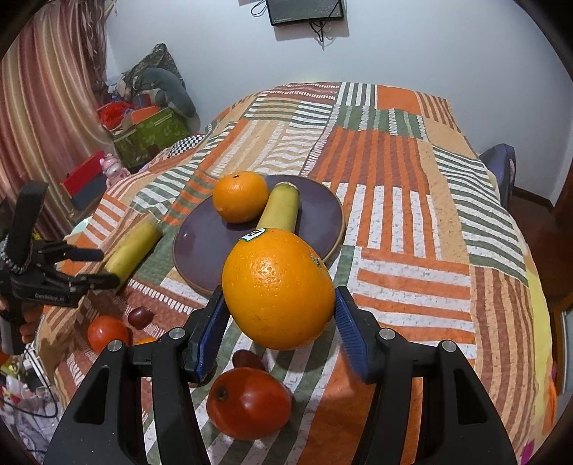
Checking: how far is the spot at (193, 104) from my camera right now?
1302 millimetres
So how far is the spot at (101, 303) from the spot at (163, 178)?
282 millimetres
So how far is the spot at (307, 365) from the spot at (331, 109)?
505 millimetres
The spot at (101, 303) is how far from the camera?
198 millimetres
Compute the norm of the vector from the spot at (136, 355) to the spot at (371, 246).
200 millimetres
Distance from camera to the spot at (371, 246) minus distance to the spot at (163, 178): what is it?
-197 millimetres
